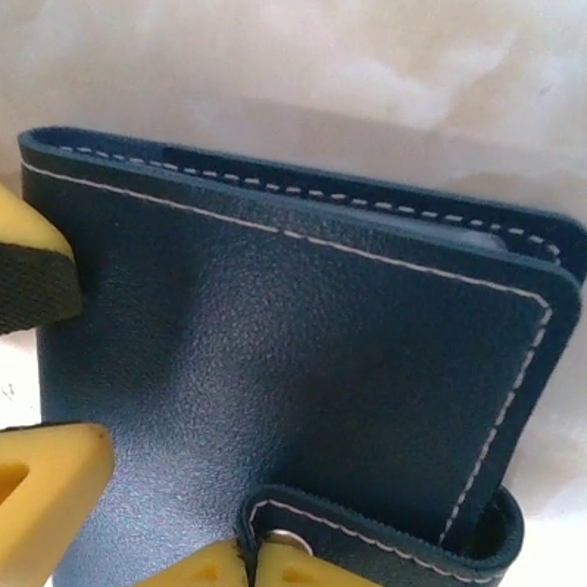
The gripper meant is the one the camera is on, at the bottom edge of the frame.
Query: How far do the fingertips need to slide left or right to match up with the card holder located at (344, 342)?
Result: Just about 1.1 centimeters to the right.
